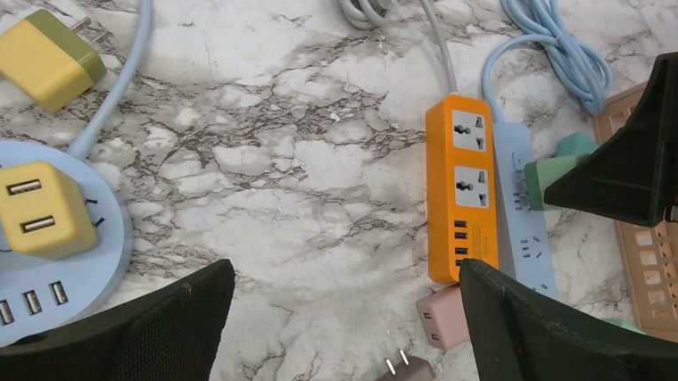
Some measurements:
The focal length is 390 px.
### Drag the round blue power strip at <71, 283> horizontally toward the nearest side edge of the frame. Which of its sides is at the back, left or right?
right

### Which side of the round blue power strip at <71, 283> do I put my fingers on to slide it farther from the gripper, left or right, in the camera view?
right

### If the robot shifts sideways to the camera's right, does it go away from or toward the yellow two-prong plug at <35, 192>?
away from

